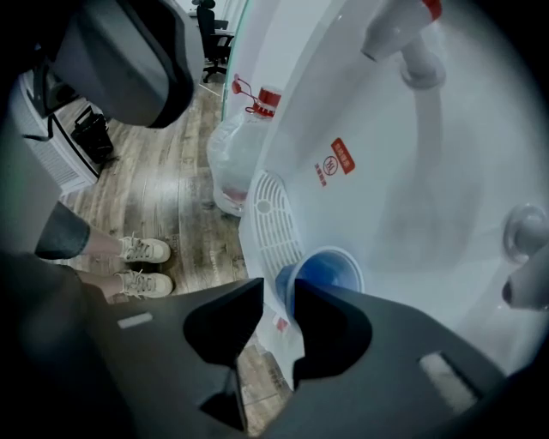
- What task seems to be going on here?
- The gripper seems to be placing or picking up a cup at a water dispenser.
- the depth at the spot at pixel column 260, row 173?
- 203 millimetres
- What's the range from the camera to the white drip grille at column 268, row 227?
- 174 millimetres
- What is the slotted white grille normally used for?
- It is normally used to catch drips and let spilled water drain away.
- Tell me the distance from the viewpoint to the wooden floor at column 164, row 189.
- 534 millimetres
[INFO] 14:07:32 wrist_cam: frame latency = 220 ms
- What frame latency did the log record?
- The log recorded a frame latency of 220 ms.
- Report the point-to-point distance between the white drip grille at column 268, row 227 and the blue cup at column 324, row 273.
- 90 millimetres
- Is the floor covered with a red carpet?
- No, the floor has a wood-look surface.
